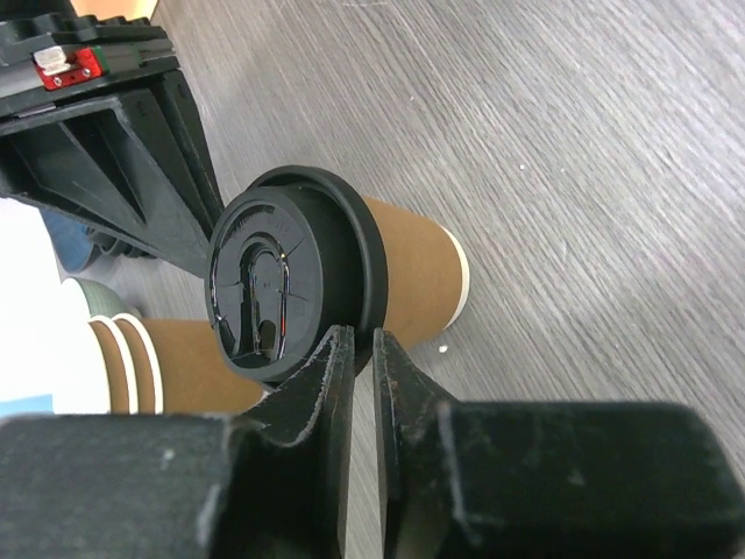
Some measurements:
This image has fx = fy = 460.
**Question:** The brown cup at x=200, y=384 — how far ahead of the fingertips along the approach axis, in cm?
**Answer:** ~4.6 cm

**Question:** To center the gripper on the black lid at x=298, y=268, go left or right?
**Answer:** left

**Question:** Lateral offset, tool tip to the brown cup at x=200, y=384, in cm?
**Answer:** left by 9.9 cm

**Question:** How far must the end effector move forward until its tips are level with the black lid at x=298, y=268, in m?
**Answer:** ~0.015 m

